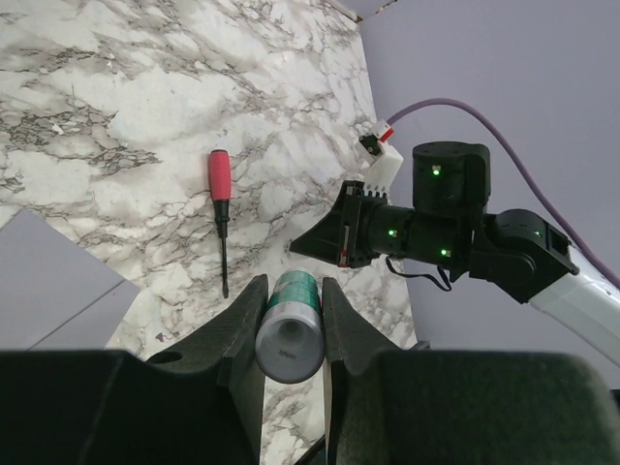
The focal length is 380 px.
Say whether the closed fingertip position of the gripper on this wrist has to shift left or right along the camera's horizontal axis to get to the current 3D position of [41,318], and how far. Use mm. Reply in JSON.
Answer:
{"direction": "left", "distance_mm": 193}

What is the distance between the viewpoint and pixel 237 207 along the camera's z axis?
0.455 m

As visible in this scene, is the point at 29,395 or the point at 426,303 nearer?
the point at 29,395

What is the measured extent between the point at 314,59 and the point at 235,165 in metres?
0.303

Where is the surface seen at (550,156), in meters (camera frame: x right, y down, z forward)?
(0.432, -0.147, 0.684)

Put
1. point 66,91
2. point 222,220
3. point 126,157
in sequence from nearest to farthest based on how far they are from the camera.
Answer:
point 66,91
point 126,157
point 222,220

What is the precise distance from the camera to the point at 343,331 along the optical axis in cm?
9.0

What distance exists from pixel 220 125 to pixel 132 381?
444 mm

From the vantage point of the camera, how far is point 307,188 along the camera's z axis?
22.75 inches

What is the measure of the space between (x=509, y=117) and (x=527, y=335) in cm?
42.5

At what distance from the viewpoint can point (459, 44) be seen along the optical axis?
2.473 ft

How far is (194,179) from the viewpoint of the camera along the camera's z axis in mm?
408

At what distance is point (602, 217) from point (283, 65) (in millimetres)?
596

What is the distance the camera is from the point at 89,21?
33.7 centimetres

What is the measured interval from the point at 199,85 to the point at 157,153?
0.109 meters

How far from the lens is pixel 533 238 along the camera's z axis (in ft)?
1.118

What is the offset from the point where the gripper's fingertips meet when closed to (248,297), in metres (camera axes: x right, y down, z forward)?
(-0.013, 0.000, -0.031)

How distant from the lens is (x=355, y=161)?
0.718 m

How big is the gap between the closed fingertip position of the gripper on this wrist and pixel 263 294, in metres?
0.026

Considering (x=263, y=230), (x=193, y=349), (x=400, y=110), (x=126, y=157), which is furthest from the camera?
(x=400, y=110)

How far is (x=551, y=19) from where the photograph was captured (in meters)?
0.663

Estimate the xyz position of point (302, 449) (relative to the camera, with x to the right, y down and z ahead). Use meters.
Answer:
(-0.014, 0.274, 0.487)

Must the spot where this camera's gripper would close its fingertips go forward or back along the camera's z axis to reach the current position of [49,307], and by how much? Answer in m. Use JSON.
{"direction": "forward", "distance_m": 0.133}

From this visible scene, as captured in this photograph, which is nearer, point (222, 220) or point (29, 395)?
point (29, 395)

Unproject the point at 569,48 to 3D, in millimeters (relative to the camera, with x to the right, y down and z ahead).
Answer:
(446, -328, 654)

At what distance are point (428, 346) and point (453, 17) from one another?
2.283ft

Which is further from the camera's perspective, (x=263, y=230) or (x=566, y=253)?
(x=263, y=230)
